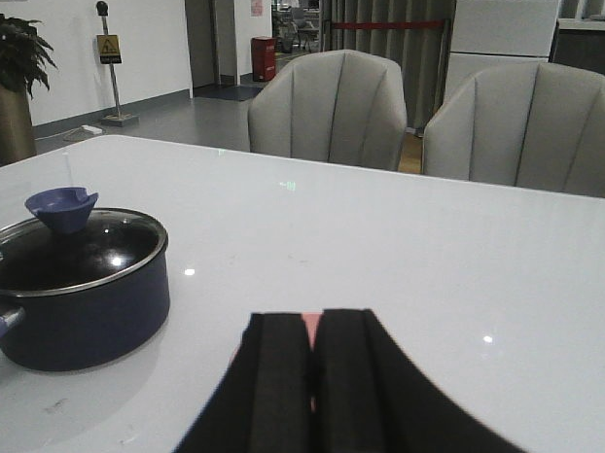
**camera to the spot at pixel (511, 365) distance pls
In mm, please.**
450mm from the camera.

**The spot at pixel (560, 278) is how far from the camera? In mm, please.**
Estimated at 590mm.

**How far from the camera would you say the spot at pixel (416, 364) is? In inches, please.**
The depth is 18in.

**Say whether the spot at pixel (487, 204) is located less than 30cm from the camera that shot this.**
No

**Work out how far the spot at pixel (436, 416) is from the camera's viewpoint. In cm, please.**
Around 7cm.

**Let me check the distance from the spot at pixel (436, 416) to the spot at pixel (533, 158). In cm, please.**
Around 131cm.

